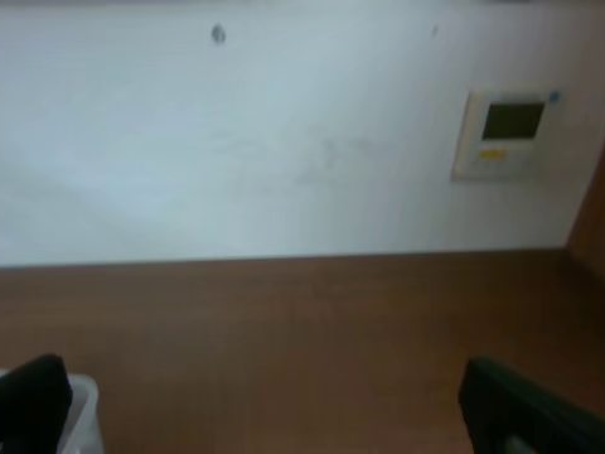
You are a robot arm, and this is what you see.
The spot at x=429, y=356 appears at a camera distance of 50.2 cm.
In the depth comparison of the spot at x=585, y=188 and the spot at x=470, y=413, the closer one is the spot at x=470, y=413.
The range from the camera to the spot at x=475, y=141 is 62.1 cm.
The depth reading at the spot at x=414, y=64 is 56.2 cm.
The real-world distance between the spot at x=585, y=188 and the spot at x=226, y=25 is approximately 61.1 cm.
